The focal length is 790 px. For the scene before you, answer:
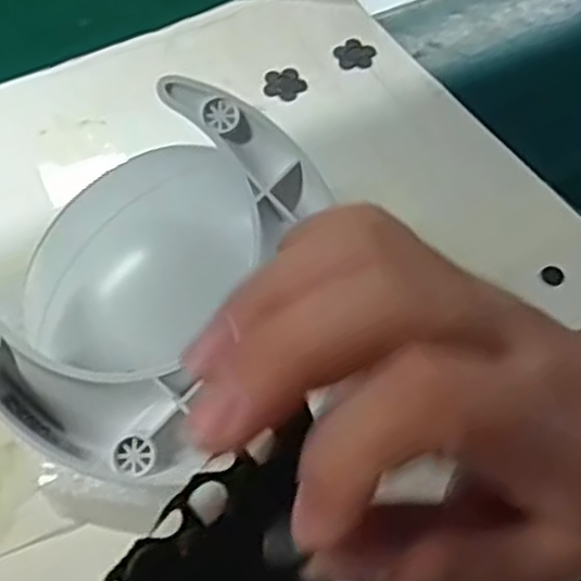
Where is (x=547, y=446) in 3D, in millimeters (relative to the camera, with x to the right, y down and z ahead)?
(50, 30, 157)

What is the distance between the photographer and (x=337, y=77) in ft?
1.566

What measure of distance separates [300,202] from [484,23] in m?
0.326

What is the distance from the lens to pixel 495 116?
1.477 ft

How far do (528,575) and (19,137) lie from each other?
377 mm

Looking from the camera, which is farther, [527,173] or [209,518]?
[527,173]

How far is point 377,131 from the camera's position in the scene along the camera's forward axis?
0.456 meters

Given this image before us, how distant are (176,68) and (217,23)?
4.3 cm

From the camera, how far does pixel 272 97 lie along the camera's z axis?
0.471 metres

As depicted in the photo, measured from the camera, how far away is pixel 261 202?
9.60 inches

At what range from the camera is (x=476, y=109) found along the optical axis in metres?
0.457

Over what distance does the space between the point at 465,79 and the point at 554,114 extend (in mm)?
58

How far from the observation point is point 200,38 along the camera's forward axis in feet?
1.639

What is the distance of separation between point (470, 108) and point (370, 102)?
60mm

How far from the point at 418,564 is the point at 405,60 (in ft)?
1.252

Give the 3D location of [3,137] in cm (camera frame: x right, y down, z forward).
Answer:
(-16.4, -8.9, 45.3)

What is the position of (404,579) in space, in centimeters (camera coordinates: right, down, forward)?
(2.2, 5.4, 16.1)

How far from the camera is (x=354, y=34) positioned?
1.620 feet

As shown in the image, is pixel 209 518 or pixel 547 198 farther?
pixel 547 198

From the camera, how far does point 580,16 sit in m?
0.503
